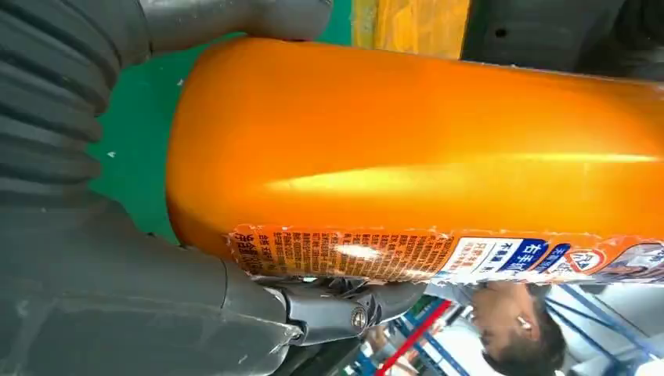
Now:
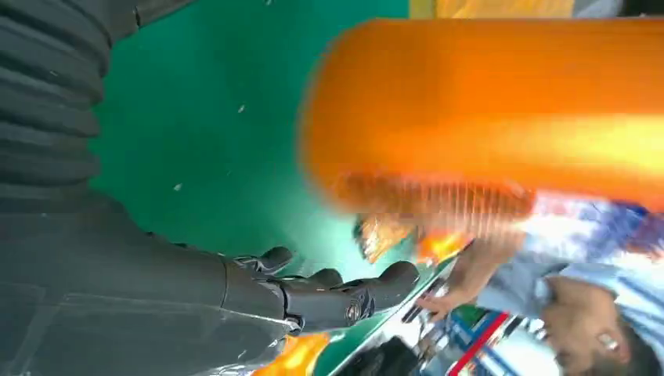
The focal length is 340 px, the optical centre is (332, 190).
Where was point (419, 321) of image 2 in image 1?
hidden
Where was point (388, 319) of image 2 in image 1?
hidden
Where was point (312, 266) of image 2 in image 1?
hidden
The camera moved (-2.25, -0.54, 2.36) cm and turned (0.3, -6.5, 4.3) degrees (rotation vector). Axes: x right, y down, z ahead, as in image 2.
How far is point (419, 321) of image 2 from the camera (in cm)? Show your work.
Same point in image 1: hidden, so can't triangulate
Estimated depth ≈ 102.8 cm
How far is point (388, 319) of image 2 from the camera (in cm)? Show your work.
Same point in image 1: hidden, so can't triangulate
Estimated depth ≈ 82.4 cm
